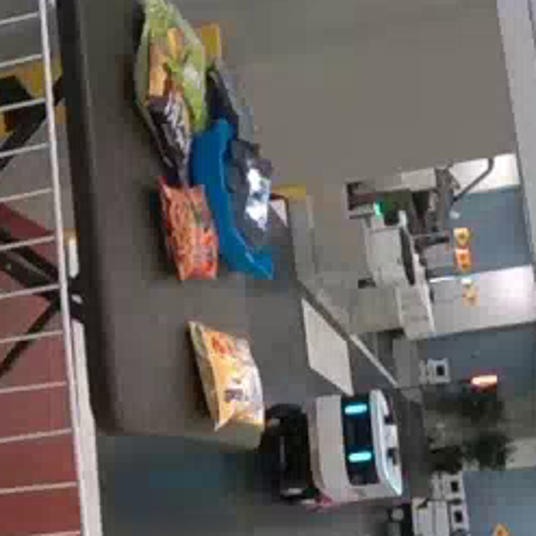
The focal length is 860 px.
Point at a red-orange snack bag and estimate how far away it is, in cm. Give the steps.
Pixel: (189, 228)
Opposite edges: (184, 189), (196, 279)
Size in the image = sqrt((196 - 184)**2 + (279 - 189)**2) = 91 px
Real size ~ 15.4 cm
Distance from the camera = focal length * real size / size in the image = 860 * 15.4 / 91 = 145.5 cm
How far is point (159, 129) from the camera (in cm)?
140.1
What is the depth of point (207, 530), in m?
3.85
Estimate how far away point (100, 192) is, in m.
1.21
